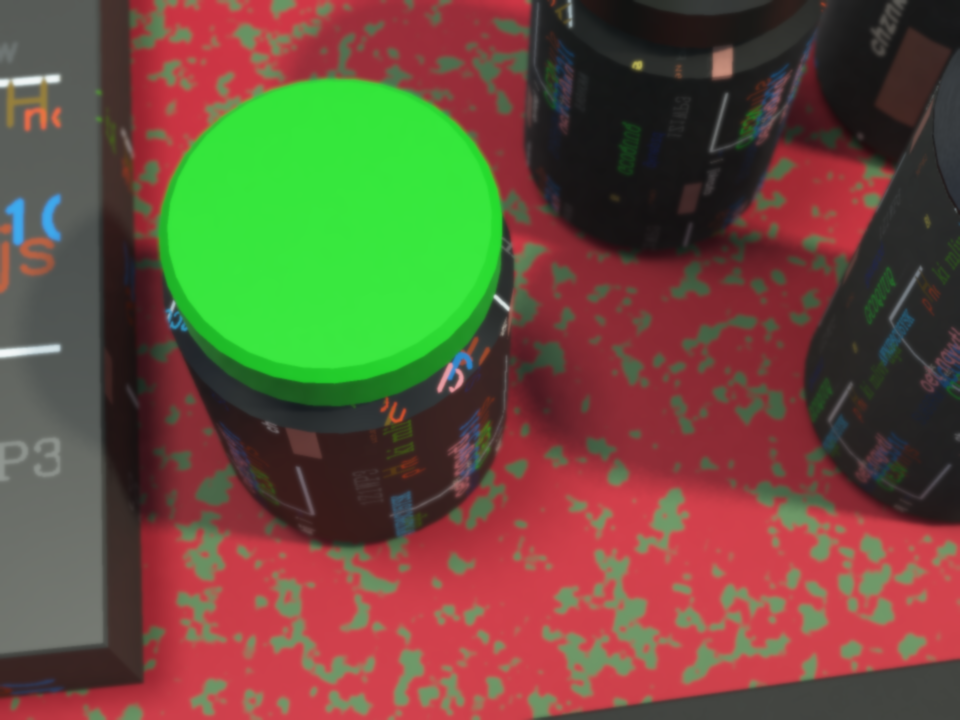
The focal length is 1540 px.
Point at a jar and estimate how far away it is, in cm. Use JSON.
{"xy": [343, 304], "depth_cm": 27.4}
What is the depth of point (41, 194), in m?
0.350
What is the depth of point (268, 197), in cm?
28.3
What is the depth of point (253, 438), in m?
0.302
